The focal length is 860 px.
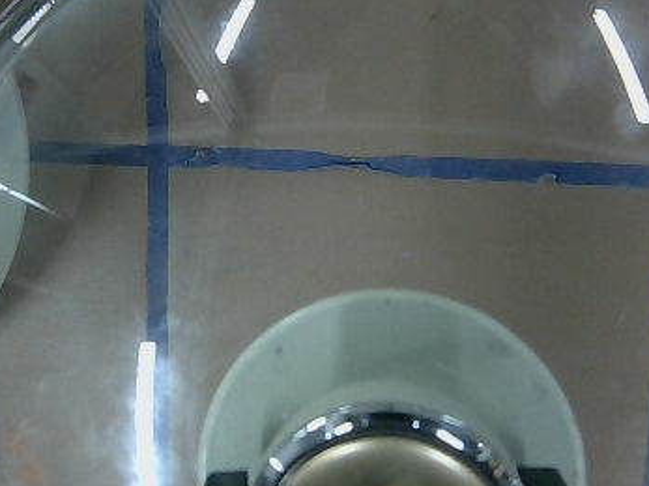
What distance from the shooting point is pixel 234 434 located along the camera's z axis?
0.519 feet

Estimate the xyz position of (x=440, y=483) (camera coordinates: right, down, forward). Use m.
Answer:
(0.017, 0.036, 0.132)

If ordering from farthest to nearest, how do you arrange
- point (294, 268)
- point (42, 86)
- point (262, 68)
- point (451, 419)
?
1. point (294, 268)
2. point (262, 68)
3. point (42, 86)
4. point (451, 419)

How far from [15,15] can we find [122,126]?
0.194 m

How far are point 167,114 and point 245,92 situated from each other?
3.9 cm

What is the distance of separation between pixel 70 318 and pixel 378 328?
25.5 centimetres

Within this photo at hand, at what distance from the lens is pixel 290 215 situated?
393 millimetres

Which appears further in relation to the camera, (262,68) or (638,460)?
(638,460)

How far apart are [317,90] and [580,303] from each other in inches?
5.92

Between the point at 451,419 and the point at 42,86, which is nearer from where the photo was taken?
the point at 451,419

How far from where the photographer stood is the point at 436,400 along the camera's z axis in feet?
0.466

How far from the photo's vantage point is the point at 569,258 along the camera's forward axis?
382mm

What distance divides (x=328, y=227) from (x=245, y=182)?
0.043 meters

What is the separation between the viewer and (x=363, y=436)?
0.440ft

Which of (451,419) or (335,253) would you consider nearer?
(451,419)

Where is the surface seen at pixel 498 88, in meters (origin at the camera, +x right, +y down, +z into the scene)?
(0.075, -0.066, 0.369)

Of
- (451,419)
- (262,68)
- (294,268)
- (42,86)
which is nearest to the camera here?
(451,419)

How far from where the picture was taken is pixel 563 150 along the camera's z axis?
0.371 metres

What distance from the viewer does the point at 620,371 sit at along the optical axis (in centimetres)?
39.1

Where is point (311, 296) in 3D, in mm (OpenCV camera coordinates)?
(-6, 24, 401)

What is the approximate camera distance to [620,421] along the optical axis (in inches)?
15.61

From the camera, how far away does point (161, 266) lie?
40.6 cm

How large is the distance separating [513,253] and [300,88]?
119mm
